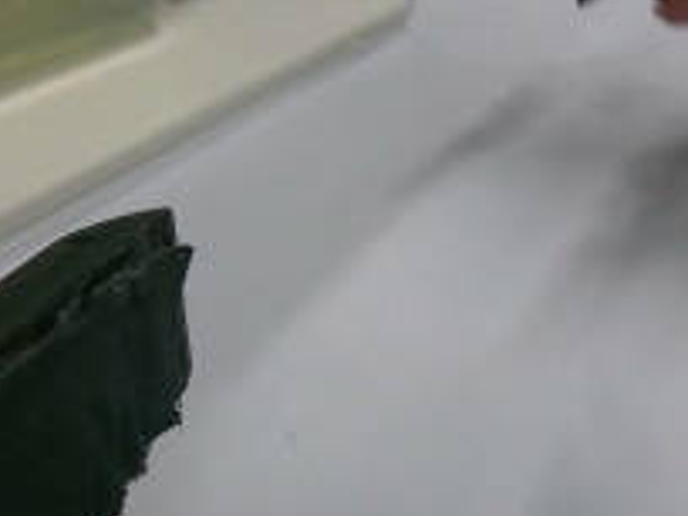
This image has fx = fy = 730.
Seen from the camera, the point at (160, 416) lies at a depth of 9 cm.
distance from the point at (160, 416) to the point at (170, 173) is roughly 21 cm
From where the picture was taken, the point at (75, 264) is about 8 cm away.
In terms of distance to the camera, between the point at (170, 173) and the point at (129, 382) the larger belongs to the point at (170, 173).
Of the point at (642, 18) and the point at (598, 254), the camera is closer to the point at (598, 254).
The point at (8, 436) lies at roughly 6 cm from the camera.
